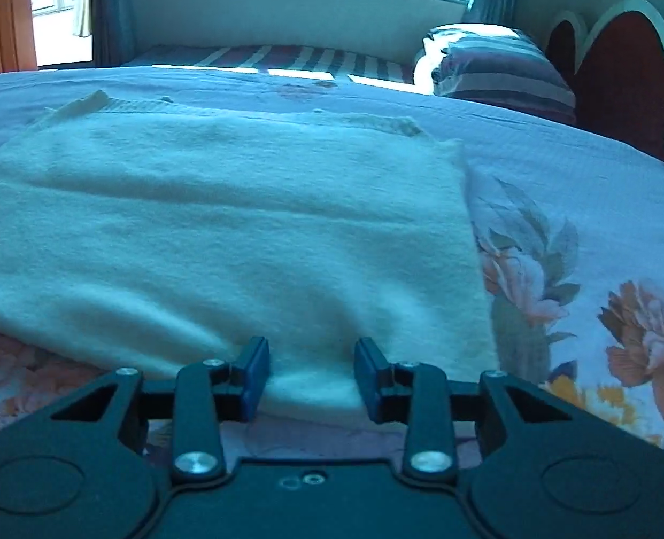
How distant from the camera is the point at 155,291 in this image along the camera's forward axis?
7.12 inches

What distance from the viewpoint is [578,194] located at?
31.4cm

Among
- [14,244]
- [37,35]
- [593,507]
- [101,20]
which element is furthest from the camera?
[37,35]

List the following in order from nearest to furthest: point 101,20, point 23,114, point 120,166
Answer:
point 120,166, point 23,114, point 101,20

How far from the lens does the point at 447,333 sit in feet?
0.57

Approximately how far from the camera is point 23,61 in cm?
179.7

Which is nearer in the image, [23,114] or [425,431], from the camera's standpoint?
[425,431]

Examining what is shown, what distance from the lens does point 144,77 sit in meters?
0.43

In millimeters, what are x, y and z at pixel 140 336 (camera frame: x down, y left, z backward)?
(31, 85, -161)

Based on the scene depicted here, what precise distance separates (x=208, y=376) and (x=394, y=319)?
0.352 ft

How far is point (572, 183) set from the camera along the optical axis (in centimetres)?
33.0

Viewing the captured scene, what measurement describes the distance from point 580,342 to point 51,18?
4614 millimetres

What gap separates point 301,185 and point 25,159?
235 mm

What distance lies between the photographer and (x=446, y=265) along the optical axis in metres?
0.20

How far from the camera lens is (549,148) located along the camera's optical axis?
0.38m

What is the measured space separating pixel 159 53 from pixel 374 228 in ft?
6.39

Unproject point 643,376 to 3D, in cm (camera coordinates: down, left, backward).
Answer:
(6.5, -18.3, -17.2)

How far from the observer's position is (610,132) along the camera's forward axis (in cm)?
106.1

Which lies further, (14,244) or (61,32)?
(61,32)

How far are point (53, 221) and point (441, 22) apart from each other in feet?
6.33

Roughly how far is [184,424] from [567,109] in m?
1.38

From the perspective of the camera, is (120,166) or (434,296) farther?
(120,166)

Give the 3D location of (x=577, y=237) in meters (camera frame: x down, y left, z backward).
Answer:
(-0.022, -0.190, -0.264)
